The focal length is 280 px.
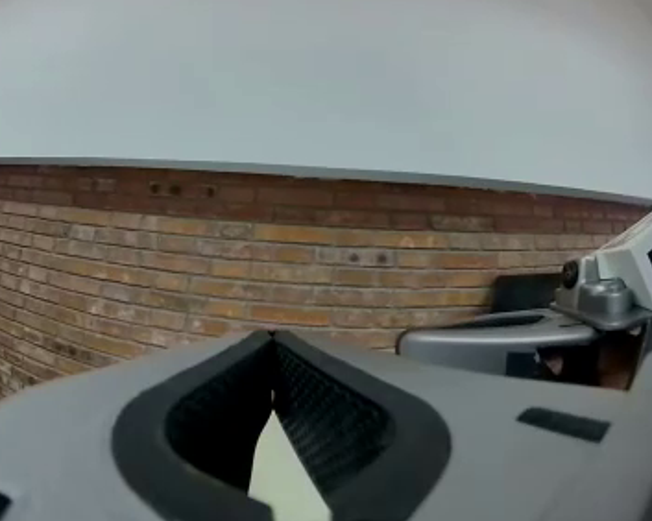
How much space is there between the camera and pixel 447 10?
0.747 meters

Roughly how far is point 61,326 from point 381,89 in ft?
4.244

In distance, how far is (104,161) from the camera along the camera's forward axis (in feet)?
2.080

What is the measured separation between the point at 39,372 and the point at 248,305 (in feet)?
2.765

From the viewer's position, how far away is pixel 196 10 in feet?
2.074

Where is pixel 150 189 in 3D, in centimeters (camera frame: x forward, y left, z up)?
(75.8, 56.0, 21.2)

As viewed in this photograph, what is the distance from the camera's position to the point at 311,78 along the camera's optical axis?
682 mm

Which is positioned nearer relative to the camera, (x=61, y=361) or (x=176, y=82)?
(x=176, y=82)

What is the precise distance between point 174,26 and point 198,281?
0.864 metres

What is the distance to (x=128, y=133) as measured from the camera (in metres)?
0.613

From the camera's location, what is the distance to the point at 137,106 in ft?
2.016

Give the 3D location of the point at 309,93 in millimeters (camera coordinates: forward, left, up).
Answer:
(682, 32, 460)

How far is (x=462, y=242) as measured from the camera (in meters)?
0.889

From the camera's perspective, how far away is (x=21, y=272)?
68.0 centimetres

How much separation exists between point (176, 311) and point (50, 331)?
20.11 inches

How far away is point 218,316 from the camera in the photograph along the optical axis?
78.6 cm

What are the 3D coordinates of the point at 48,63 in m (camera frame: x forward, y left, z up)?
(0.549, 1.033, 0.700)

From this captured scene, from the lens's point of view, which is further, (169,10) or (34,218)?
(34,218)

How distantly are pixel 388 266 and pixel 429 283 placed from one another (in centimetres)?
14.0

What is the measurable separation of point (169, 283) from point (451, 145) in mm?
924

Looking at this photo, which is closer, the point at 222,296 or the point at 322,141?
the point at 322,141
